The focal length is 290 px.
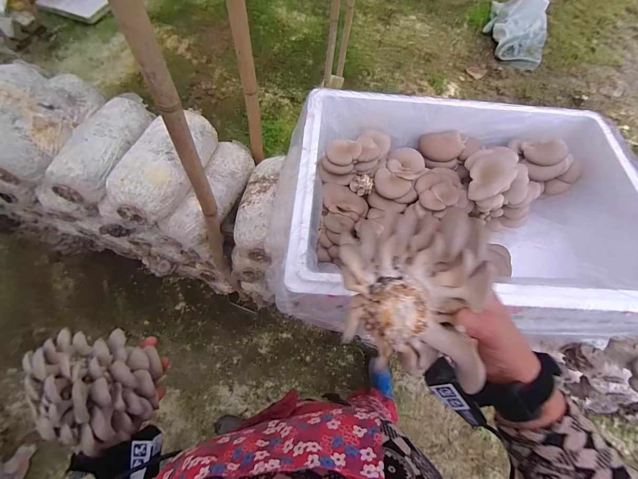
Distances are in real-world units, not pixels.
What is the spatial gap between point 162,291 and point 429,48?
7.869 ft

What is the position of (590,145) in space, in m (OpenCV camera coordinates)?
(0.525, -0.182, 0.570)

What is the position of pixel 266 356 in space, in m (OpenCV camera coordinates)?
(-0.228, 0.509, 1.280)

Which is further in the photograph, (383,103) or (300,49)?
(300,49)

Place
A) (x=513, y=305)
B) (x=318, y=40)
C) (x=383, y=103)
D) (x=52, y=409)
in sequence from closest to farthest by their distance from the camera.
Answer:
(x=52, y=409) → (x=513, y=305) → (x=383, y=103) → (x=318, y=40)

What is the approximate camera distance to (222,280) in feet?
3.851

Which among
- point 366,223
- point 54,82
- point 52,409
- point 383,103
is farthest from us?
point 54,82

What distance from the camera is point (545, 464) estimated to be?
0.816 ft

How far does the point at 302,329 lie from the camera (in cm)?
132.1

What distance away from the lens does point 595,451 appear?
24.2cm

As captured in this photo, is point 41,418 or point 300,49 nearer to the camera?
point 41,418

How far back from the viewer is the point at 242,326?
1327 mm

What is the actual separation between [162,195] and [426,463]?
2.316 ft

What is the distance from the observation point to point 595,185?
0.550m

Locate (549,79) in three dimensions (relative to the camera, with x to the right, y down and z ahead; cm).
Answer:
(165.5, -115.1, 212.1)

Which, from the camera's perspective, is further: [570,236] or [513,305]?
[570,236]

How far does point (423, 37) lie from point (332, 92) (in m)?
2.201

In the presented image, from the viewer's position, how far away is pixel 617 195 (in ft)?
1.695

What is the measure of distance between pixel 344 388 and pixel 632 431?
3.923ft

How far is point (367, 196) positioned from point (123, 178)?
554 millimetres

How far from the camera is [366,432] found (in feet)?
0.839

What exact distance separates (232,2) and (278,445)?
699 millimetres

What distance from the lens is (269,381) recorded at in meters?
1.247
